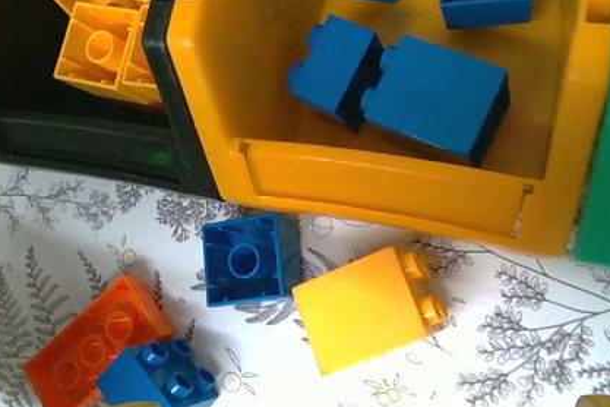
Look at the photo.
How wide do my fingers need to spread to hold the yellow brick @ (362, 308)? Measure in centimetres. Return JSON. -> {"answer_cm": 3}
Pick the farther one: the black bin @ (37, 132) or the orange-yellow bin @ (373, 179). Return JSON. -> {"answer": "black bin"}
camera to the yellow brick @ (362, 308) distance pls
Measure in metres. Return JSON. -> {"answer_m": 0.19}
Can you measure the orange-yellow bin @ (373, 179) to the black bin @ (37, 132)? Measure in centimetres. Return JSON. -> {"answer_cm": 14}
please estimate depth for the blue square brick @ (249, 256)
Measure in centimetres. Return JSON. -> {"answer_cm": 22}
